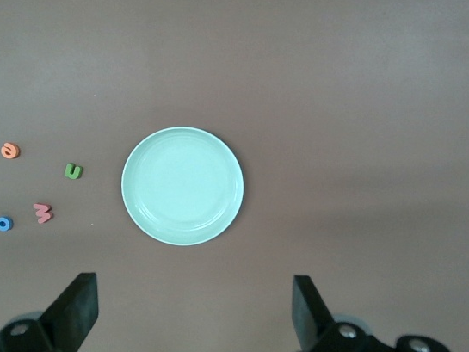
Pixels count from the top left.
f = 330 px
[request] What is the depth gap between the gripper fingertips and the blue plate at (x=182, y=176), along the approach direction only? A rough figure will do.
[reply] 0.40 m
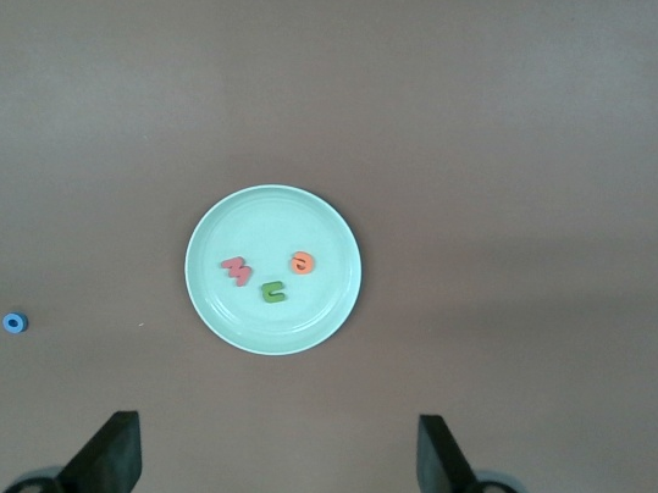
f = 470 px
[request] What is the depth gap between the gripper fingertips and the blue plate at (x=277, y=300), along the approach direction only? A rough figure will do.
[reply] 0.39 m
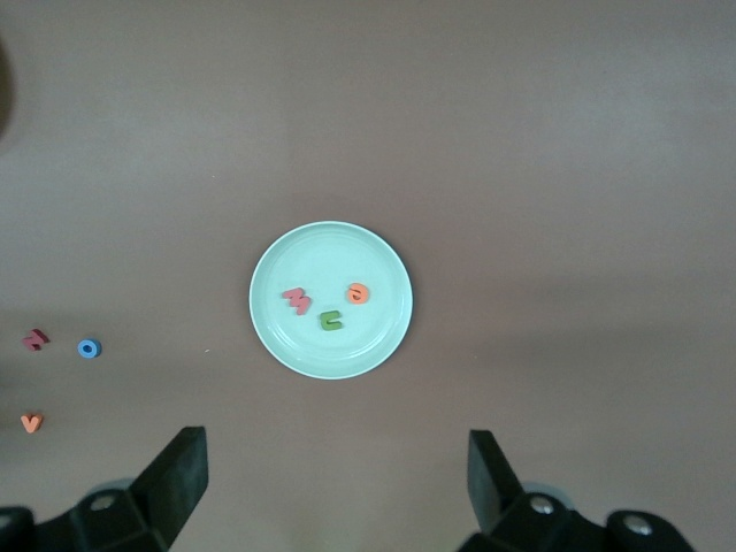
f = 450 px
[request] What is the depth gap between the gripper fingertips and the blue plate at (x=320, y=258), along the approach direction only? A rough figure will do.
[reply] 0.40 m
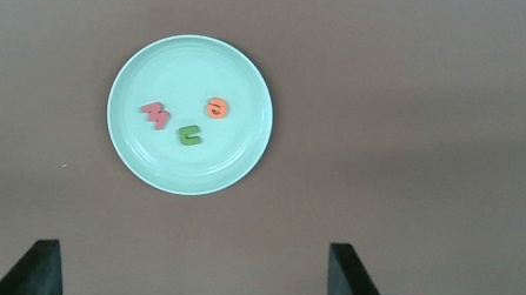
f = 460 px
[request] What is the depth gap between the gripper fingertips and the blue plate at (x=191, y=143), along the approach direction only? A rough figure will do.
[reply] 0.41 m
